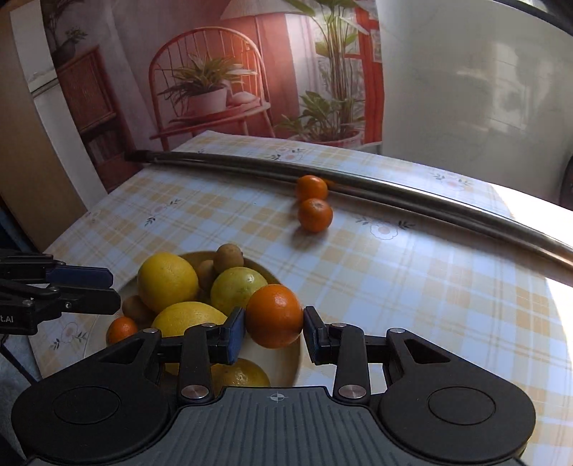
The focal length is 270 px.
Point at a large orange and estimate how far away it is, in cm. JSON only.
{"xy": [273, 314], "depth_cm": 13.2}
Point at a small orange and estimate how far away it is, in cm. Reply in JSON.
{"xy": [315, 212], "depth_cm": 27.7}
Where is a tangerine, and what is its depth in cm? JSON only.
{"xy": [122, 327], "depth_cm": 19.8}
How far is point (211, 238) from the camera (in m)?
0.316
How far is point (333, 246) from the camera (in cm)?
27.5
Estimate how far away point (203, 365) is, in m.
0.071
